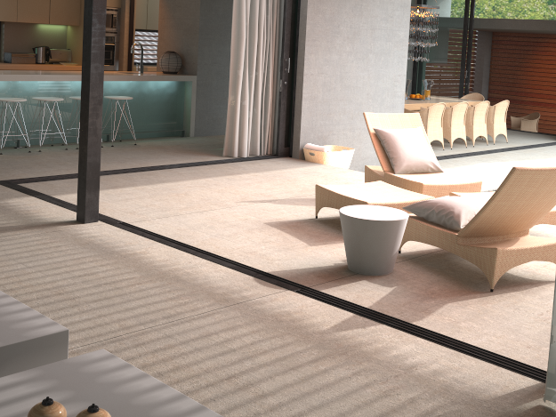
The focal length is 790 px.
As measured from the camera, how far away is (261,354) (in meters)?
3.93

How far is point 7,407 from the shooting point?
109 inches

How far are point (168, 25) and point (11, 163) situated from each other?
401cm

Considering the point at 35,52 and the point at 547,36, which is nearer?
the point at 35,52

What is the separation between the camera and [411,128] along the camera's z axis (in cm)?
816

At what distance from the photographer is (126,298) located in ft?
15.2

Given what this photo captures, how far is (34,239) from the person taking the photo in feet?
18.8

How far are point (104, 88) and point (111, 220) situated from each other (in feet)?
15.2

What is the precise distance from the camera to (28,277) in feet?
16.1

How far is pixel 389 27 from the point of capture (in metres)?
10.9

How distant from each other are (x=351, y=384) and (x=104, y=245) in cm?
260

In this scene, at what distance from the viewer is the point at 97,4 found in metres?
5.90

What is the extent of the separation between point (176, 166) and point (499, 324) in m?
5.21

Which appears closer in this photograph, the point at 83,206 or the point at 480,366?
the point at 480,366

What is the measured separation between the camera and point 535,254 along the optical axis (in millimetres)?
5201

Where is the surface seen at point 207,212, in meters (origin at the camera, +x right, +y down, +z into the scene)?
(-0.61, 0.02, 6.93)

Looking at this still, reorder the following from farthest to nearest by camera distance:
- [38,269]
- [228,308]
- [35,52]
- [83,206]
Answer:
[35,52] > [83,206] > [38,269] > [228,308]

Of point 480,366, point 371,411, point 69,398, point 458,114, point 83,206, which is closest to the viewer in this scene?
point 69,398

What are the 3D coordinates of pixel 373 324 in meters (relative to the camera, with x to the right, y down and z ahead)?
(0.52, 0.62, 4.37)

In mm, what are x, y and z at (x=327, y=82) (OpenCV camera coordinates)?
(654, -1655, 10221)

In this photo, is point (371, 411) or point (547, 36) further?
point (547, 36)

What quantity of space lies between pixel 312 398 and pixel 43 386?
114 cm

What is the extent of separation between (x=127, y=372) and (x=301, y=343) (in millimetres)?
1220
